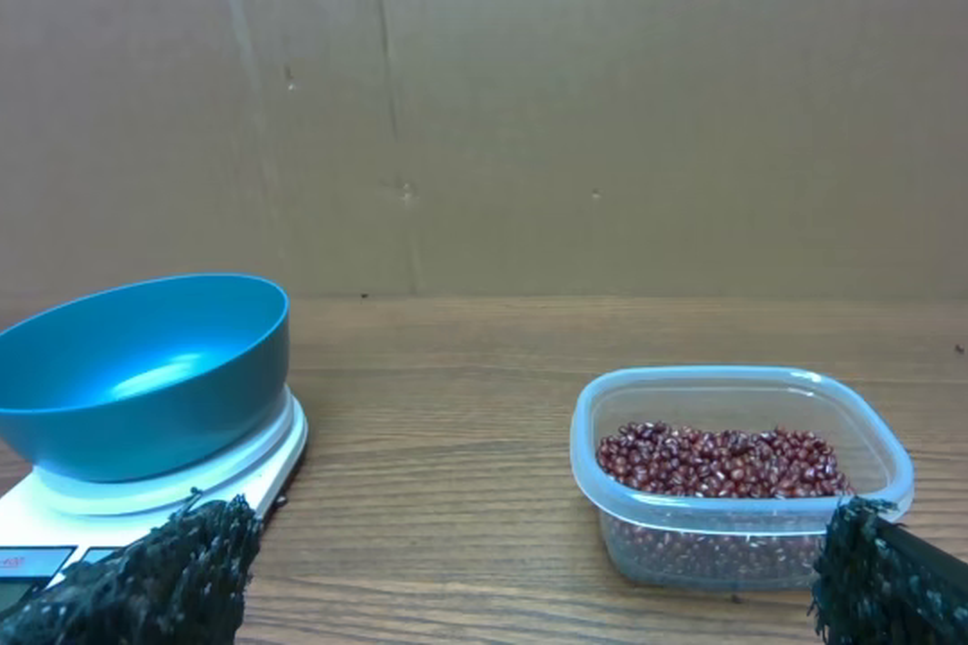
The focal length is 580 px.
(1) Which way, right or left, is the correct direction to pan the camera to centre the scale @ (x=60, y=520)?
Solution: left
(2) Suppose you stand behind the camera facing the same way. Which shoulder, left or right, is the bowl @ (x=131, y=378) closer to?
Solution: left
(3) Would turning the camera to the right make the bowl @ (x=131, y=378) drift toward the edge of the frame?
Solution: yes
